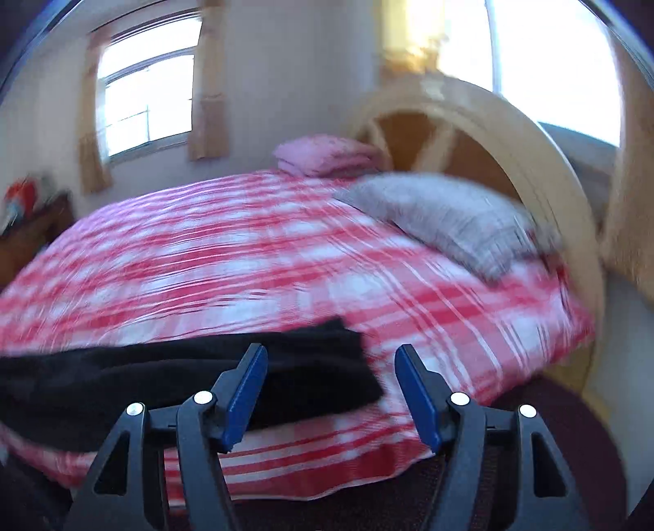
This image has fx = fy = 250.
From the camera's viewpoint, the farther of the point at x=464, y=273 and the point at x=394, y=198 is the point at x=394, y=198.
When the point at x=301, y=142 and the point at x=254, y=135 are compared by distance to the camera, the closer is the point at x=301, y=142.
Of the point at x=331, y=374 and the point at x=169, y=126, the one farther from the camera is the point at x=169, y=126.
The photo places the point at x=472, y=309 at a depth of 26.9 cm.
The segment joining the point at x=169, y=126 and the point at x=472, y=309 has a length of 268.9 cm.
Measured point to point, the point at x=254, y=135 and the point at x=464, y=273 are 227.0 cm apart.
